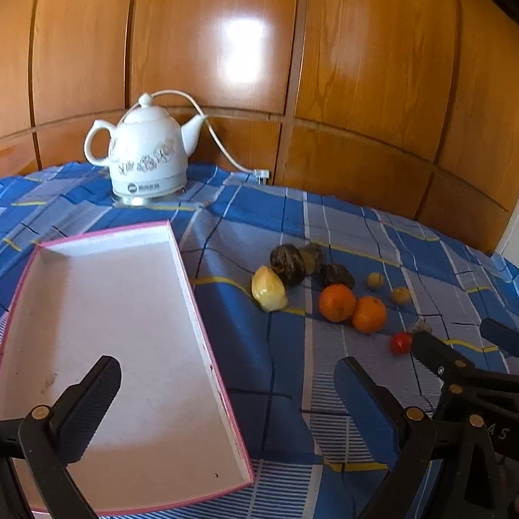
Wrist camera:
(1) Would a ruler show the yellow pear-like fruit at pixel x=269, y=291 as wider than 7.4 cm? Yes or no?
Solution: no
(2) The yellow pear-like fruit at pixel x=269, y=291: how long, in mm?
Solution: 46 mm
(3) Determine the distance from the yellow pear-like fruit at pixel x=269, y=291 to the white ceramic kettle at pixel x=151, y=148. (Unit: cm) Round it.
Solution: 31 cm
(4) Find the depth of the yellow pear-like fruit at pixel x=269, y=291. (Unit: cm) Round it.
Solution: 26 cm
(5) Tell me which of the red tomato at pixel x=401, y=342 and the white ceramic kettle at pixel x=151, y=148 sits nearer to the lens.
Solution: the red tomato
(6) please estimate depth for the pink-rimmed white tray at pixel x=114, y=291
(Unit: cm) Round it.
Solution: 26 cm
